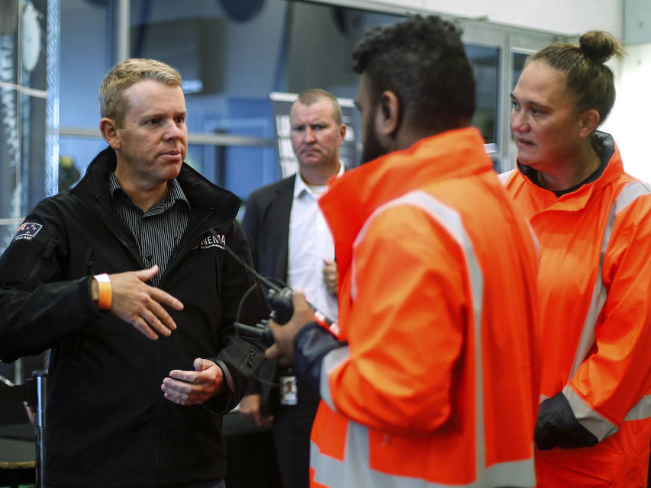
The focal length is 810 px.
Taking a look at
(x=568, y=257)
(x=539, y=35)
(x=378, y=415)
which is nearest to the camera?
(x=378, y=415)

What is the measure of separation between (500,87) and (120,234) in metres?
5.79

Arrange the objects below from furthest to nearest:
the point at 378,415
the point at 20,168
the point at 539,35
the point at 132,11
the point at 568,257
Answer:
the point at 132,11
the point at 539,35
the point at 20,168
the point at 568,257
the point at 378,415

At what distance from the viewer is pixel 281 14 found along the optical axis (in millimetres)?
10801

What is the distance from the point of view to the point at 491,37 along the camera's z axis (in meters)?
6.87

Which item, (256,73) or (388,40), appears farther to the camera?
(256,73)

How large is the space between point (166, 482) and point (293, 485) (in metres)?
1.46

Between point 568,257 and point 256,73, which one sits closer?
point 568,257

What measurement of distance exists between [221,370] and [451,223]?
0.86 m

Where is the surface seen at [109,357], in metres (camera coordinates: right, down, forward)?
(-0.50, 0.26, 1.87)

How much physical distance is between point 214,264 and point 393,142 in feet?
2.55

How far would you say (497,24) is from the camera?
22.6 feet

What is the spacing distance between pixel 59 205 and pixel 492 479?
118 cm

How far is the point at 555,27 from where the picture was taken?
24.2 ft

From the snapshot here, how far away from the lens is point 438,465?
4.32ft

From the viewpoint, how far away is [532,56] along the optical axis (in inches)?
81.0

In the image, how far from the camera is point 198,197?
6.81ft

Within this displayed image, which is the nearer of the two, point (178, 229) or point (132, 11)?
point (178, 229)

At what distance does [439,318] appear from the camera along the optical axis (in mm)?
1232

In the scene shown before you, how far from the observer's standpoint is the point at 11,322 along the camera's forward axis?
5.79 feet

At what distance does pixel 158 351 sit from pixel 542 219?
1.00 metres

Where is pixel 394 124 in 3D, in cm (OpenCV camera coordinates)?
(12, -20, 137)

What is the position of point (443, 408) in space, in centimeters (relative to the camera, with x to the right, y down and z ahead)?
(19, 26, 126)
